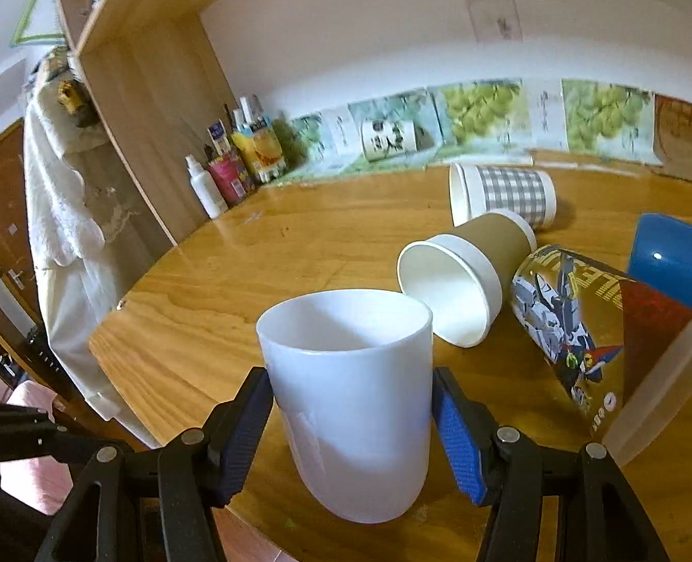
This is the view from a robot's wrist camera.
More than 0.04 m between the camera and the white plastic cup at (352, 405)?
Yep.
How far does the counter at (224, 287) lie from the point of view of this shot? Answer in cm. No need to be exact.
35 cm.
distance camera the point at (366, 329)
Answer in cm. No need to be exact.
13 cm.
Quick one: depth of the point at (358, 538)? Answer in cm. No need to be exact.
12 cm.
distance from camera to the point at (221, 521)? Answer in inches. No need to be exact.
30 in.
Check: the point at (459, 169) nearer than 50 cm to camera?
Yep.
